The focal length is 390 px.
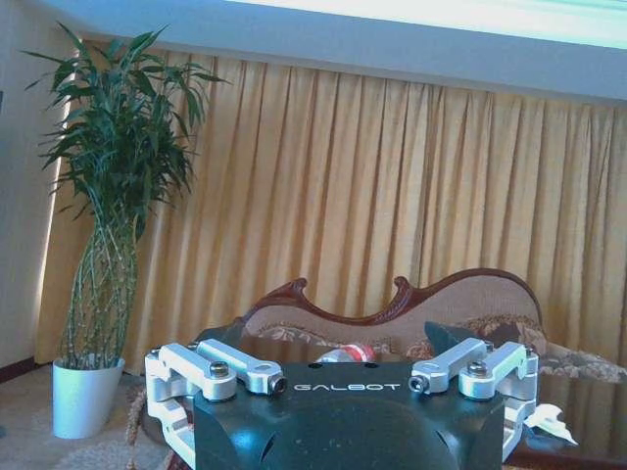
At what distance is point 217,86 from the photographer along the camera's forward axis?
8.752 feet

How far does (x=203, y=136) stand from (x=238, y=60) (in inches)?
23.97

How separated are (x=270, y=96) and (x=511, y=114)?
5.745 ft

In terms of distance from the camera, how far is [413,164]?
2701 millimetres

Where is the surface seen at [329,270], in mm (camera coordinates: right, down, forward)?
(101, 218, 2694)

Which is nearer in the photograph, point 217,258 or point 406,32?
point 406,32

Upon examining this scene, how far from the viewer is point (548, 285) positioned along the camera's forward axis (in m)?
2.73

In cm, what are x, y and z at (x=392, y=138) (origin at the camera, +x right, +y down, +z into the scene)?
(54.7, -71.5, 273.6)

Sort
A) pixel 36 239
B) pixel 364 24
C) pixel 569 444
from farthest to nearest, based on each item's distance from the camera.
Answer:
pixel 36 239
pixel 364 24
pixel 569 444

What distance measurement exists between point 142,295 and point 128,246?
0.68 metres

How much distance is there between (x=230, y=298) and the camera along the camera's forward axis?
2.72 m

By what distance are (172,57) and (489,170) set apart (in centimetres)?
242.0

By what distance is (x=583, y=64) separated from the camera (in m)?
2.16

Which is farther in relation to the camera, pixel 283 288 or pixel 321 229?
pixel 321 229

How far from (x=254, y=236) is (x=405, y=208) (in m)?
1.07

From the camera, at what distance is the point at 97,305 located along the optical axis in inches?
81.69

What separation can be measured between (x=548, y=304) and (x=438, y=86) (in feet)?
5.71

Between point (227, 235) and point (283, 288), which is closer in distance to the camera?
point (283, 288)

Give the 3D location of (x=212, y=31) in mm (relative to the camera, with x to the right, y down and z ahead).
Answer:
(-629, -1270, 2350)

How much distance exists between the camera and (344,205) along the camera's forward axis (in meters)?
2.72

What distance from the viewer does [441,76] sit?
2.65 meters

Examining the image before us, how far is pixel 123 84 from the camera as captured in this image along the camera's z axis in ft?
6.67

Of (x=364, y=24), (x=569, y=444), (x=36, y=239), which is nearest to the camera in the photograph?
(x=569, y=444)
